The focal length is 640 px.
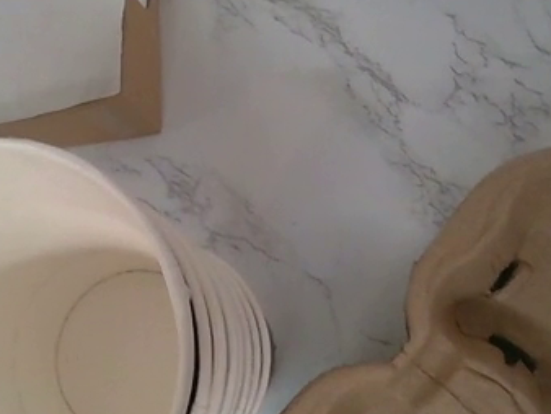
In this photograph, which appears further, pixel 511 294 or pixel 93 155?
pixel 93 155

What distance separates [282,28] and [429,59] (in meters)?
0.084

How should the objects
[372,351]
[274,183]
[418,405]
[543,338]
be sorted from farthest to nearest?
[274,183] → [372,351] → [543,338] → [418,405]

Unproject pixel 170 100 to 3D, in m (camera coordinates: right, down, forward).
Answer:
(-0.063, -0.063, 0.380)

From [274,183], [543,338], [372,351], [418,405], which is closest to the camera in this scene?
[418,405]

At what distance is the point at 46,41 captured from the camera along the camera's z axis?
362mm

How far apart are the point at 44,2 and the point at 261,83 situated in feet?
0.449

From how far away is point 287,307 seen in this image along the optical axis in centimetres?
34.3

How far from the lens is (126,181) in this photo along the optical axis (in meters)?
0.373

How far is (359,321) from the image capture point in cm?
33.6

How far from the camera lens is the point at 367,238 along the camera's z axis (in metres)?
0.345

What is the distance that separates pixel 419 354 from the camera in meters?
0.253

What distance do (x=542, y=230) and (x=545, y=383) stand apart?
65 mm

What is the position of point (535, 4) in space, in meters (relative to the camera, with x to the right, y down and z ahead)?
(0.136, -0.107, 0.358)

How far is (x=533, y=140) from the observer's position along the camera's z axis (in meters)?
0.342

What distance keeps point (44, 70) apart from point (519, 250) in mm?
265

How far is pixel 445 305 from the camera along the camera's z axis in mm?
271

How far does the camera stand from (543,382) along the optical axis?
0.276 meters

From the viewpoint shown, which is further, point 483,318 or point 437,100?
point 437,100

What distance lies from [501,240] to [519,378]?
0.179 ft

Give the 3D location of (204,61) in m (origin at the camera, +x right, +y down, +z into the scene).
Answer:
(-0.043, -0.086, 0.382)

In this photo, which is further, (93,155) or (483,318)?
(93,155)

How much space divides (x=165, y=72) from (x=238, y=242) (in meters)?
0.114
